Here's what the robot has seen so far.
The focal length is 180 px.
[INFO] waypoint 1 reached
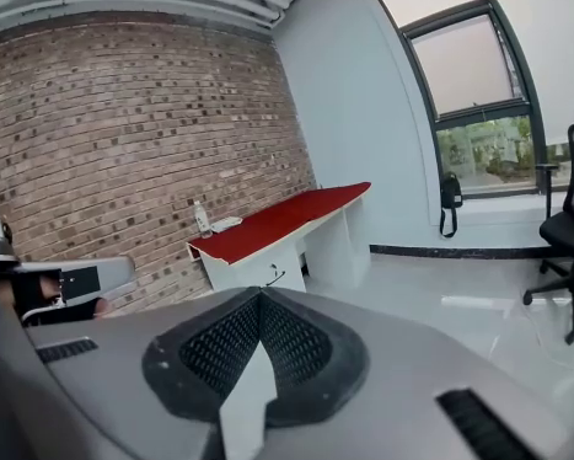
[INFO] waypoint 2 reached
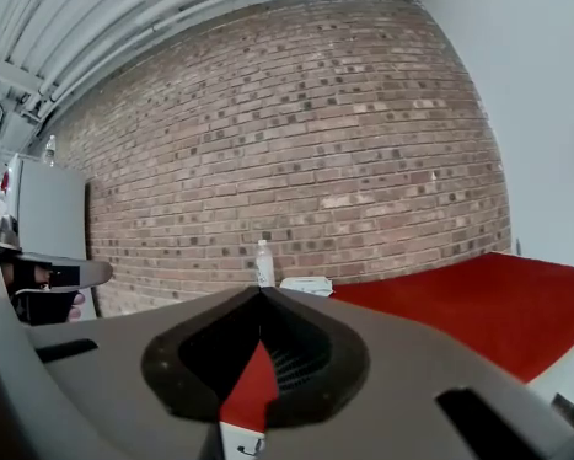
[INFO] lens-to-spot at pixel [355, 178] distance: 76.9 centimeters
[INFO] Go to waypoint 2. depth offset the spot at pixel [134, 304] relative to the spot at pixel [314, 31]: 24.5 centimeters
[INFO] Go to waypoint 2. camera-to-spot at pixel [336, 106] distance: 74.7 centimeters
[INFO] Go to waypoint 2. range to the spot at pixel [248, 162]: 81.0 centimeters
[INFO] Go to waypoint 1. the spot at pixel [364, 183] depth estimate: 136.0 centimeters
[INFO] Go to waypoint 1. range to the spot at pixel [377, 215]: 165.4 centimeters
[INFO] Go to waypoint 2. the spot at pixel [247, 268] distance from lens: 85.0 centimeters
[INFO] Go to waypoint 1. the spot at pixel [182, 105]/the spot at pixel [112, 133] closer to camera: The spot at pixel [112, 133]
